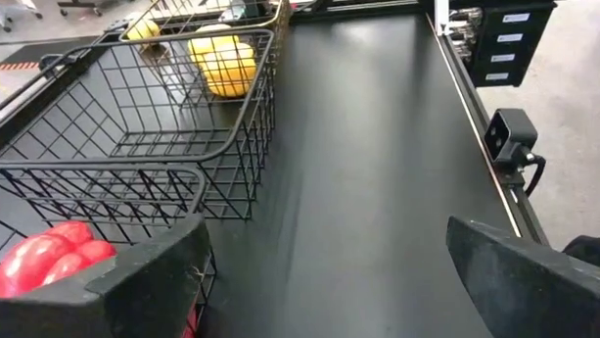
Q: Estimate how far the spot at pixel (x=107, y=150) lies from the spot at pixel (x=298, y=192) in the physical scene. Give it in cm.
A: Roughly 30.7 cm in a straight line.
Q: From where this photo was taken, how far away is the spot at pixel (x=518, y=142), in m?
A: I'd estimate 0.320 m.
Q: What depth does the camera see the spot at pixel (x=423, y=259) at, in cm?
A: Depth: 29.5 cm.
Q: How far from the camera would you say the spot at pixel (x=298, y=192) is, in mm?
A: That's 366 mm.
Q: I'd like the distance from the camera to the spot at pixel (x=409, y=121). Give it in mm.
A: Approximately 428 mm.
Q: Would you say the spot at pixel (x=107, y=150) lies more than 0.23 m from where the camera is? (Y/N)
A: Y
